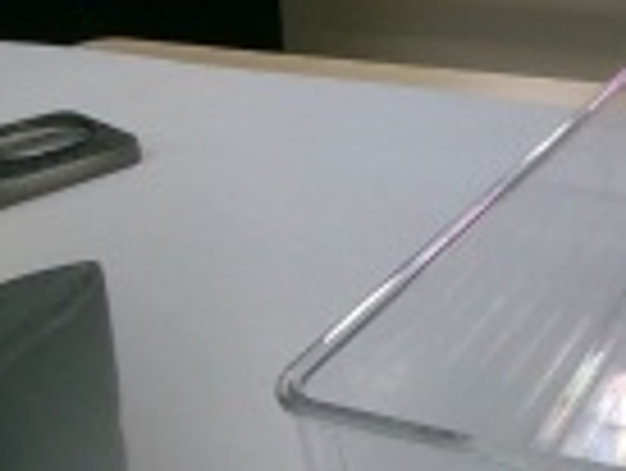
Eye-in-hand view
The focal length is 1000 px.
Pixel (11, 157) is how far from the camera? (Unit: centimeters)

It's roughly 47.8 cm from the lens.

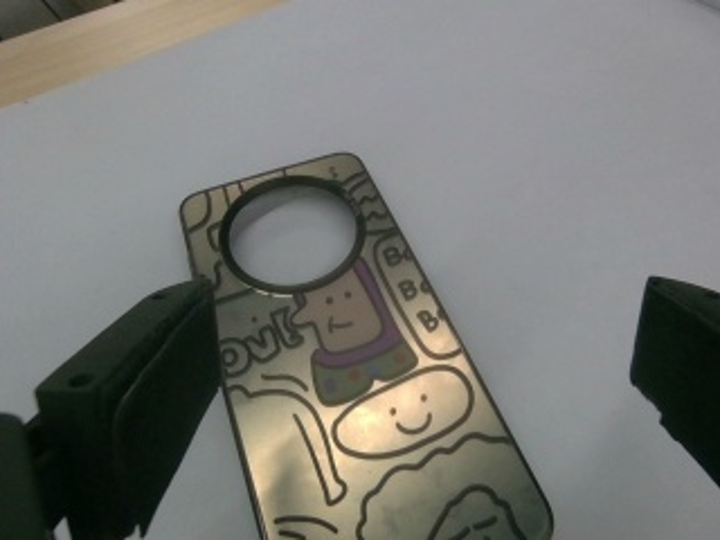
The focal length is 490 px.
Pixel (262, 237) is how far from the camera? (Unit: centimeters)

It's roughly 20.5 cm from the lens.

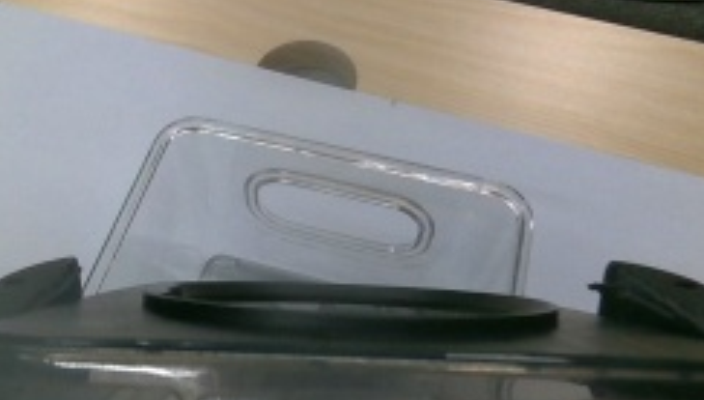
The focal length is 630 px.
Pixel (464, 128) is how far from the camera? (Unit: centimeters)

It's roughly 27.1 cm from the lens.

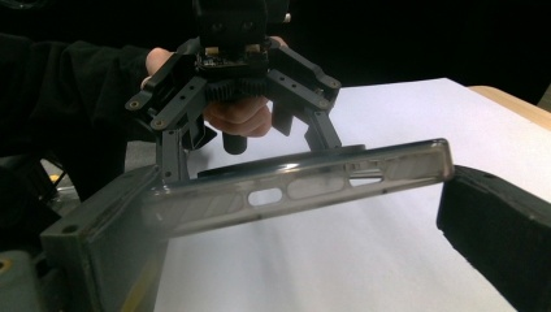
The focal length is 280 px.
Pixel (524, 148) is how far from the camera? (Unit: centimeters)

It's roughly 35.7 cm from the lens.

